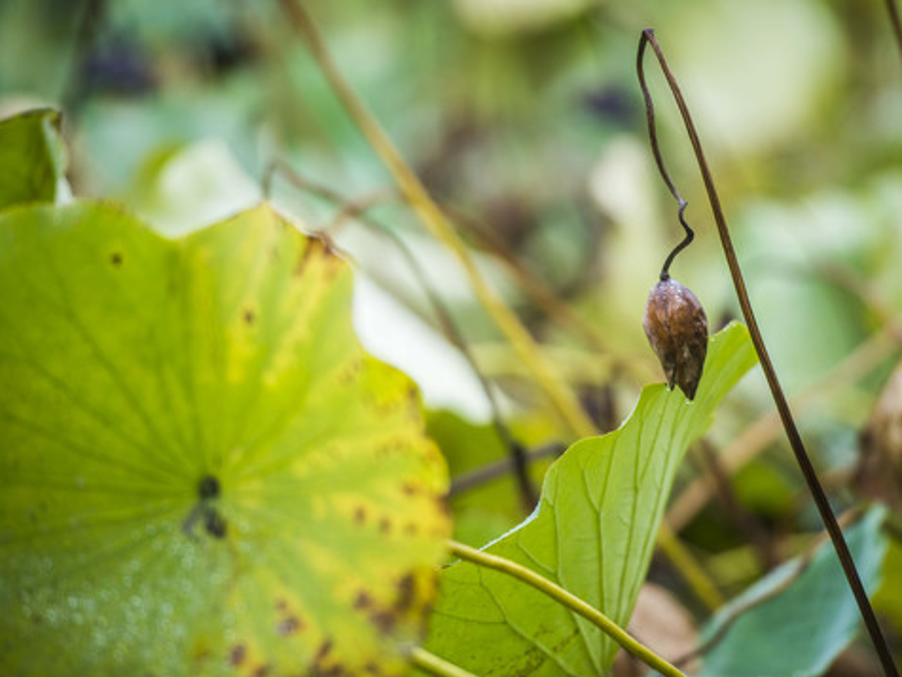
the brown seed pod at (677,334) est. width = 28 mm
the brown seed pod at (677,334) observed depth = 608 mm
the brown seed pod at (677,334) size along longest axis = 58 mm
